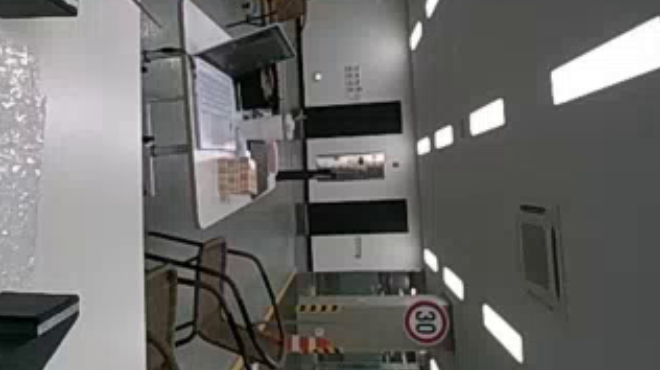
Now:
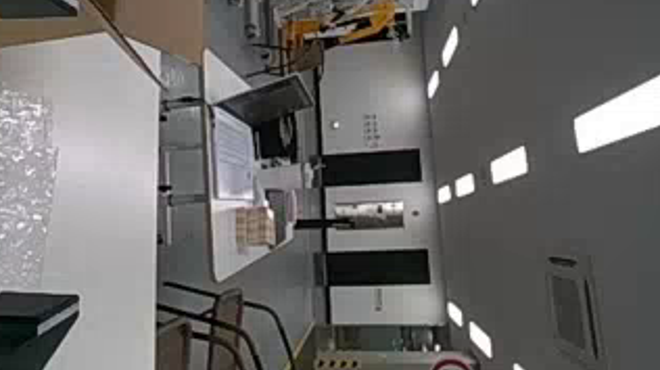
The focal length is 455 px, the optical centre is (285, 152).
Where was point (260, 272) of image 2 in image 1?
[242, 221]
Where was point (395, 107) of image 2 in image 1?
[378, 59]
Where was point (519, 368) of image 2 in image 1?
[487, 309]
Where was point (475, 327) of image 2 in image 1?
[449, 272]
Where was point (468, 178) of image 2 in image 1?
[448, 130]
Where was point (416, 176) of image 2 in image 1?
[397, 128]
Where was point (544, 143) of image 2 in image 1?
[520, 95]
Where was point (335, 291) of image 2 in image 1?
[316, 240]
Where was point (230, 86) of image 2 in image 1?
[211, 37]
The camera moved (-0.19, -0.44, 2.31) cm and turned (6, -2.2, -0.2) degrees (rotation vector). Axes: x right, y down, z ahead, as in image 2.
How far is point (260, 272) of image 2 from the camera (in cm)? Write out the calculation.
Match in image 1: (242, 221)
Lens distortion: small
With the camera's turn undone = (242, 221) rotated by (-6, 2.2, 0.2) degrees = (259, 270)
Parallax in y = 270 − 272 = -2 px, too small to triangulate
Depth ≈ 499.5 cm
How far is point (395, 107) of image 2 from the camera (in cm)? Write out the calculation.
Match in image 1: (378, 59)
Lens distortion: small
With the camera's turn undone = (378, 59) rotated by (-6, 2.2, 0.2) degrees = (395, 108)
Parallax in y = 108 − 107 = 1 px, too small to triangulate
Depth ≈ 1012.4 cm
